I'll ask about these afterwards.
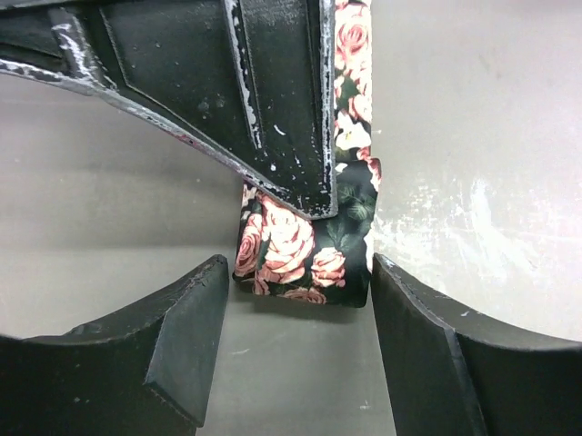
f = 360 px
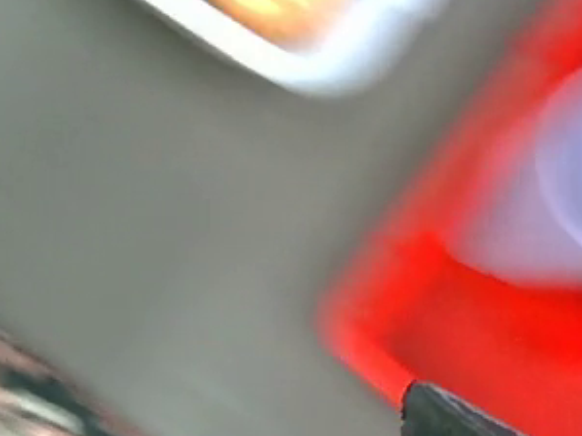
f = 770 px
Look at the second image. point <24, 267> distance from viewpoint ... 0.39 m
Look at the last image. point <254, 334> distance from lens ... 0.41 m
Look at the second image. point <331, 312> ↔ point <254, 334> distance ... 0.04 m
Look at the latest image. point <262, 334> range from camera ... 0.41 m
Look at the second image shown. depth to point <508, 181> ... 0.37 m
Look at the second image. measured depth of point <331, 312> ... 0.42 m
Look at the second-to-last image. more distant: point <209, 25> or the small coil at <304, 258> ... the small coil at <304, 258>
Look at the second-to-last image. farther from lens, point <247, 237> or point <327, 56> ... point <247, 237>
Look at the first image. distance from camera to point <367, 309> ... 0.15 m
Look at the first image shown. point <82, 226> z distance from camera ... 0.16 m
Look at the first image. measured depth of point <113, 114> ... 0.17 m
